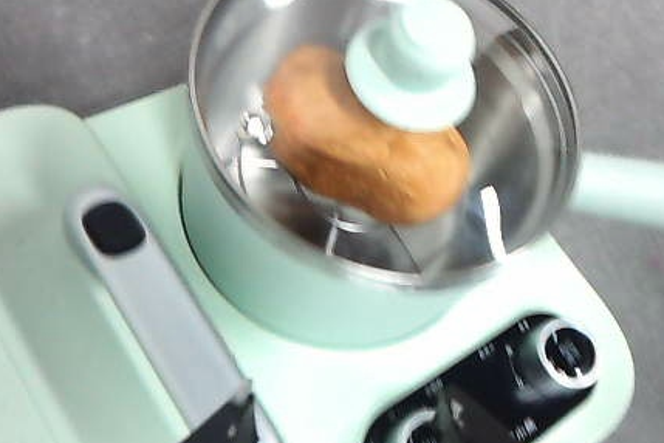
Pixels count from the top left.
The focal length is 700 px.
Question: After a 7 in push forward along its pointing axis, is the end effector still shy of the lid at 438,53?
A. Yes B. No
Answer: B

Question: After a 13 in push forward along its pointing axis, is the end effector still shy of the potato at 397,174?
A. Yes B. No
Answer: B

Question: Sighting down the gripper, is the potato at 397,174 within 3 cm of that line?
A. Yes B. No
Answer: A

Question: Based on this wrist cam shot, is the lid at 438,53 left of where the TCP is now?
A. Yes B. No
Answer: B

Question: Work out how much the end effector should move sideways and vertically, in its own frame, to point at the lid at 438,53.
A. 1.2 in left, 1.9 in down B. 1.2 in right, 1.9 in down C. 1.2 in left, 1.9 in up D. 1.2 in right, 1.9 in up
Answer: D

